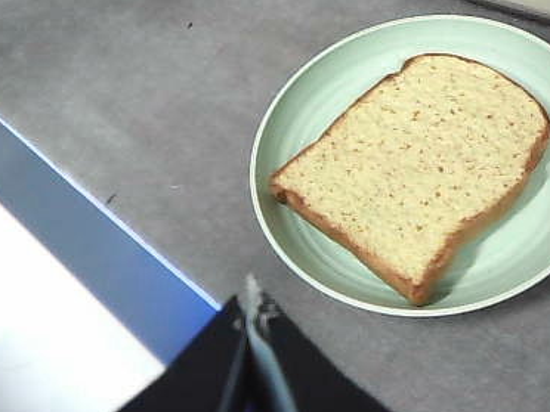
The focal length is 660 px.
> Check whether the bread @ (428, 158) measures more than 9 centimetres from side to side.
Yes.
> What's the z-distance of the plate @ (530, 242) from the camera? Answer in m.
About 0.351 metres.
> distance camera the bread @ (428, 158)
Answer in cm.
About 37.5 centimetres.
